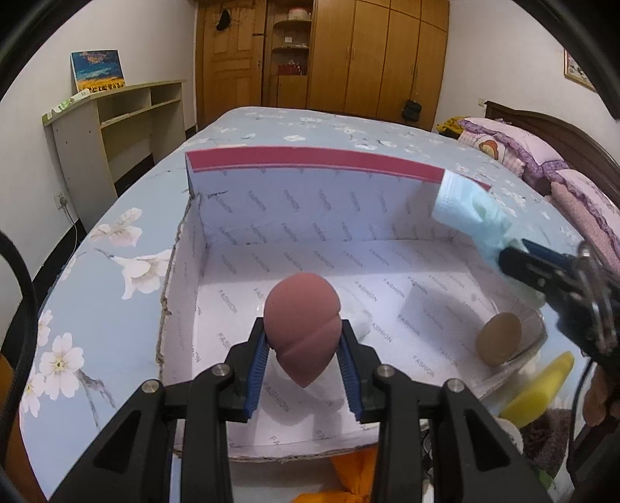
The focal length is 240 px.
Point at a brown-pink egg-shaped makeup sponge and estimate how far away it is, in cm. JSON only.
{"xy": [302, 321], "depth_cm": 9.6}
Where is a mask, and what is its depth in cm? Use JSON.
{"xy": [469, 215], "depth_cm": 12.0}
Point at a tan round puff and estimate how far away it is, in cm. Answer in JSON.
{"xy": [498, 337], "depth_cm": 13.0}
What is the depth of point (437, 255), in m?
0.224
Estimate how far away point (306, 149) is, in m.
0.144
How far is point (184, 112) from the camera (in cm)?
215.9
